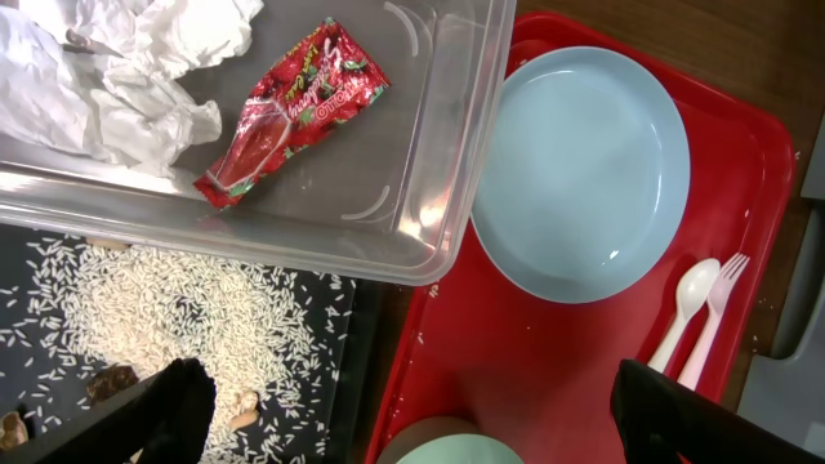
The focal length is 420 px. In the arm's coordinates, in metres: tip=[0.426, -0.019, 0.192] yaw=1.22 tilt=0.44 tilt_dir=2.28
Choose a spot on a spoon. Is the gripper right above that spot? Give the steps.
Spoon: at (694, 285)
Spot straight below the gripper: (347, 258)
Error right in the image ≈ 0.292 m
Error up in the image ≈ -0.029 m
Image right, in the arm's axes = (cos(yaw), sin(yaw)) = (cos(1.22), sin(1.22)) = (0.344, 0.939)
Image up, in the arm's axes = (-sin(yaw), cos(yaw)) = (-0.939, 0.344)
Move = error right · image right + error up · image up = 0.292 · (0.344, 0.939) + (-0.029) · (-0.939, 0.344) = (0.128, 0.264) m
New position = tip + move = (0.426, -0.019) + (0.128, 0.264) = (0.554, 0.245) m
Length of the move = √(0.128² + 0.264²) = 0.293 m
Lined up (within 0.02 m)? 0.293 ≥ 0.02, so no
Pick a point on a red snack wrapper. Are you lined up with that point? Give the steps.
Red snack wrapper: at (325, 81)
Spot straight below the gripper: (347, 258)
Error right in the image ≈ -0.014 m
Error up in the image ≈ 0.115 m
Image right, in the arm's axes = (cos(yaw), sin(yaw)) = (cos(1.22), sin(1.22)) = (0.344, 0.939)
Image up, in the arm's axes = (-sin(yaw), cos(yaw)) = (-0.939, 0.344)
Move = error right · image right + error up · image up = -0.014 · (0.344, 0.939) + 0.115 · (-0.939, 0.344) = (-0.113, 0.026) m
New position = tip + move = (0.426, -0.019) + (-0.113, 0.026) = (0.313, 0.007) m
Length of the move = √((-0.113)² + 0.026²) = 0.116 m
Lined up (within 0.02 m)? 0.116 ≥ 0.02, so no
